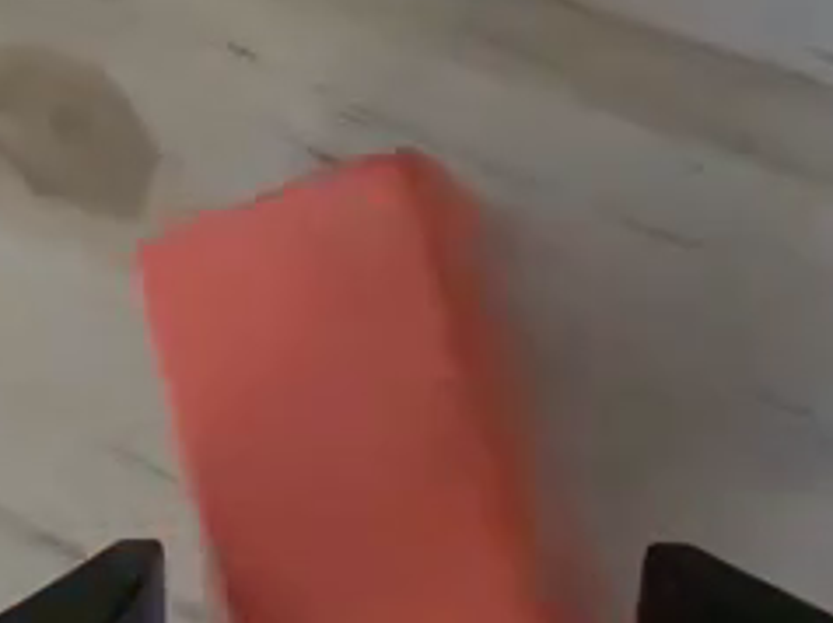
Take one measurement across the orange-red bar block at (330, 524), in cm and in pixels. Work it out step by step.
Physical size ~ 3.0 cm
Endpoints: (210, 555), (533, 474)
Size in the image = sqrt((533 - 210)**2 + (555 - 474)**2) = 333 px
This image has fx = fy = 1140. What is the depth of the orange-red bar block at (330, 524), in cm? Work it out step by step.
Depth = focal length * physical size / size in the image = 1140 * 3.0 / 333 = 10.3 cm
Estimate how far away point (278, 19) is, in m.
0.133
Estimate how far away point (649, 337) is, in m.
0.122
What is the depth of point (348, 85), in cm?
13.1
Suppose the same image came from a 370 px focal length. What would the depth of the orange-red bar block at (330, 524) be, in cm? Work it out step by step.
Depth = focal length * physical size / size in the image = 370 * 3.0 / 333 = 3.3 cm
